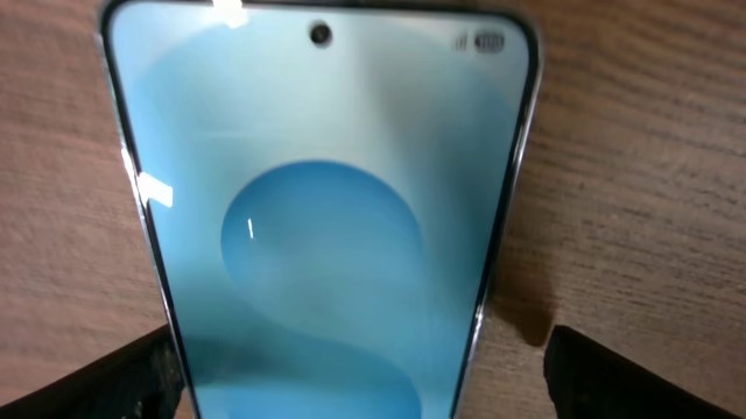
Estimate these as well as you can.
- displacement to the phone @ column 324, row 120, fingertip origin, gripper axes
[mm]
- Left: 8 millimetres, up: 57 millimetres and back: 1 millimetre
